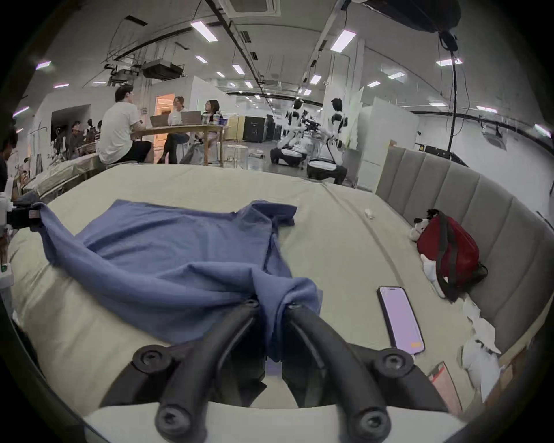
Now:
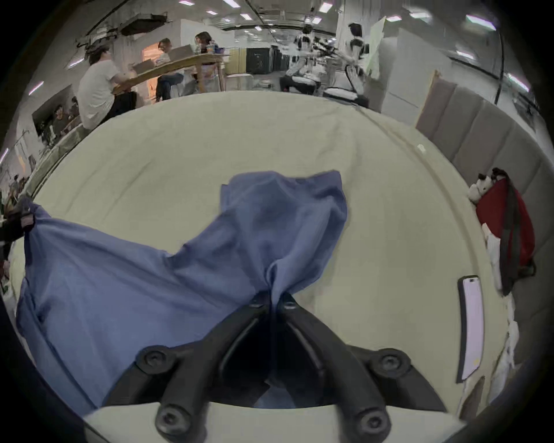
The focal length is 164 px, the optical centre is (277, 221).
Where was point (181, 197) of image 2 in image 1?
[203, 241]
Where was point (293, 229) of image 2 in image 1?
[259, 259]
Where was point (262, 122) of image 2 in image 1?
[250, 201]
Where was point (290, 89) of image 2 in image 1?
[279, 161]
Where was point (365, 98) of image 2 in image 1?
[343, 168]
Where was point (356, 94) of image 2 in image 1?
[335, 165]
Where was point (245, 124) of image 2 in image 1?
[239, 201]
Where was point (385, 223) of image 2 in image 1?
[315, 261]
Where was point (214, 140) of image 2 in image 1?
[220, 211]
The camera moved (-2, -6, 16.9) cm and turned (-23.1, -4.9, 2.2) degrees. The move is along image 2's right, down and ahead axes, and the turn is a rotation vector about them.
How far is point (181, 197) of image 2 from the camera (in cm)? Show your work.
Same point in image 1: (203, 241)
Lens distortion: too large to triangulate
Estimated depth ≈ 17.7 cm
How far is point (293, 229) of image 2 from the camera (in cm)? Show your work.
Same point in image 1: (259, 259)
Lens distortion: small
With the camera's turn undone = (259, 259) rotated by (23.1, 4.9, -2.2) degrees = (274, 192)
Parallax in y = 192 - 229 = -37 px
Pixels from centre = 192 - 221 = -29 px
Depth = (focal length × move down - pixels from centre × move ahead) / parallax = (164 × (-6) - (-29) × 16.9) / (-37) = (-984 - (-490.1)) / (-37) = -493.9 / (-37) = 13.3 cm
